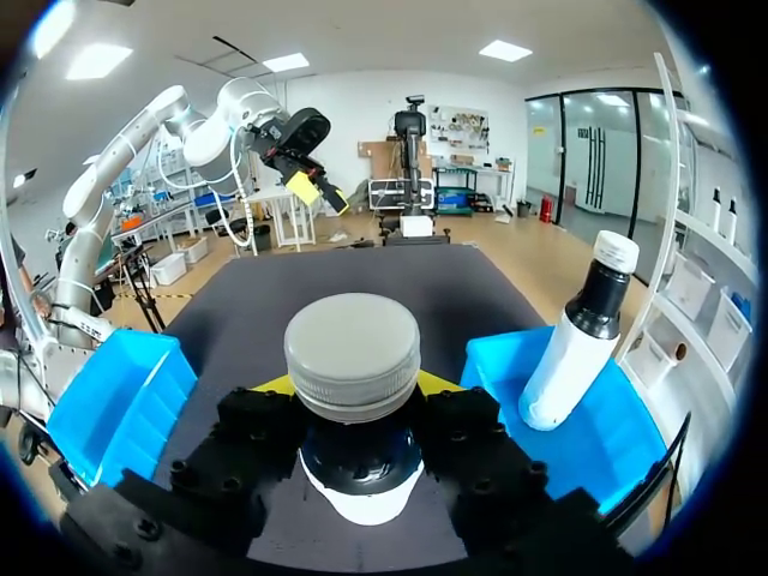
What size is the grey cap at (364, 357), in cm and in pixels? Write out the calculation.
Real size ≈ 4.2 cm
Edge pixels: (286, 362), (421, 354)
Apparent size = √((421 − 286)² + (362 − 354)²) = 135 px
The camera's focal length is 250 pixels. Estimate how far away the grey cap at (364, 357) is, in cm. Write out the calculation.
Depth = focal length × real size ÷ apparent size = 250 × 4.2 ÷ 135 = 7.8 cm
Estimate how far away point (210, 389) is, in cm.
25.9
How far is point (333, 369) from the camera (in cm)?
6.8
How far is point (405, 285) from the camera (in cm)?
48.1
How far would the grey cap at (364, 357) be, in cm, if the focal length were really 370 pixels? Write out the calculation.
Depth = focal length × real size ÷ apparent size = 370 × 4.2 ÷ 135 = 11.5 cm
